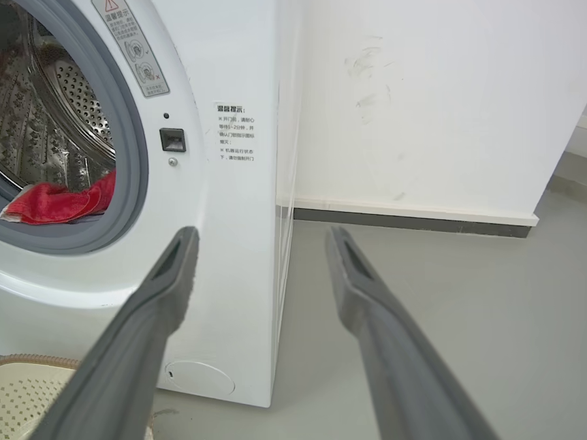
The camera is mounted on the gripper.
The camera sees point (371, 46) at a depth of 75.0 centimeters.
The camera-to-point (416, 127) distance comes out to 84.8 centimeters.
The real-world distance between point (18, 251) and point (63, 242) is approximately 9.2 centimeters.
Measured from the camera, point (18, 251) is 40.1 centimeters away.
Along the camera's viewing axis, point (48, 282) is 42.7 centimeters out.
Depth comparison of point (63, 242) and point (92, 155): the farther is point (92, 155).
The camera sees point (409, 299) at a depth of 78.9 centimeters.
